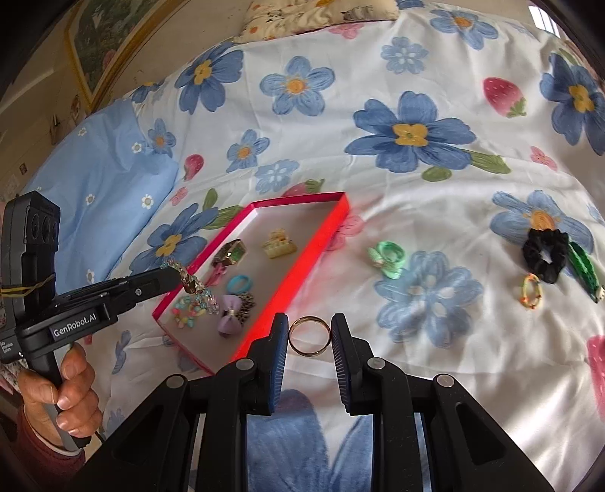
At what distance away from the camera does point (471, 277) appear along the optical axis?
191 mm

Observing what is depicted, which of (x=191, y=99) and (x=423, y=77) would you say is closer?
(x=423, y=77)

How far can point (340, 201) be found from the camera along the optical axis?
0.31 meters

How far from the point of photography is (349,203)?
334 millimetres

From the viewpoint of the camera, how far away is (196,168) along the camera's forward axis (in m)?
0.68

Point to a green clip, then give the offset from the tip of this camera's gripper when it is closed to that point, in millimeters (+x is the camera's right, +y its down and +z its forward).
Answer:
[387,257], offset (83, -39, 105)

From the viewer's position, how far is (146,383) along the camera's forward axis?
21.7cm

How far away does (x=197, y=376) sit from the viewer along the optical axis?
0.698 ft

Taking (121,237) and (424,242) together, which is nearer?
(424,242)

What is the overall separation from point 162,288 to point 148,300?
0.976 feet

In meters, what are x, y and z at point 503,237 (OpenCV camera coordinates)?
(0.223, -0.025, 0.195)

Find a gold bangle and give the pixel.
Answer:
(310, 337)

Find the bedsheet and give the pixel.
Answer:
[434, 189]

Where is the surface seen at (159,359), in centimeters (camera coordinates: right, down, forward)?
(-20.3, 13.7, 25.4)

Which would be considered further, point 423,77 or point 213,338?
point 423,77

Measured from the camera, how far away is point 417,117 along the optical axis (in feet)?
1.34

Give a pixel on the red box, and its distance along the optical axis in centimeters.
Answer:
(303,272), 25.9 centimeters

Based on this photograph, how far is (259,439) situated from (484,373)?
0.610 ft

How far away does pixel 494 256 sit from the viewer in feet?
0.61

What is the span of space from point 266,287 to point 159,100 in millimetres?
802

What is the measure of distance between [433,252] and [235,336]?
0.24 meters
